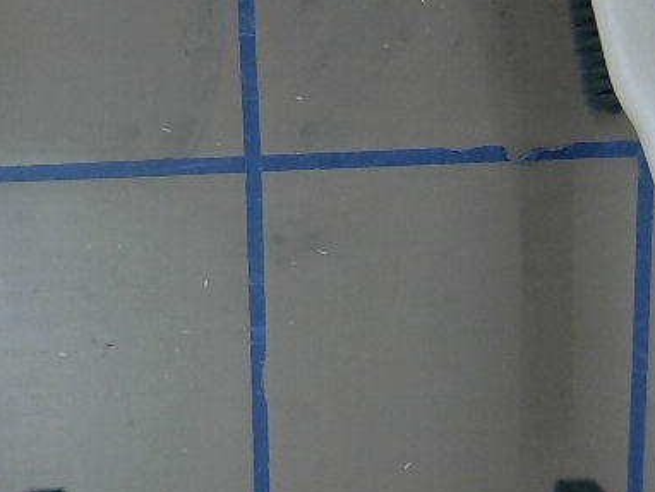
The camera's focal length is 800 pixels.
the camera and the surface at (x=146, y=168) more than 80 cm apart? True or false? false
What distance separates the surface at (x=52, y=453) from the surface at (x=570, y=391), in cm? about 32.7 cm
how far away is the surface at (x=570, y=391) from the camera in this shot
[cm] about 51.9 cm
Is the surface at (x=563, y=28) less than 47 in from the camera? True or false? true
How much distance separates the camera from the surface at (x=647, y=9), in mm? about 430 mm
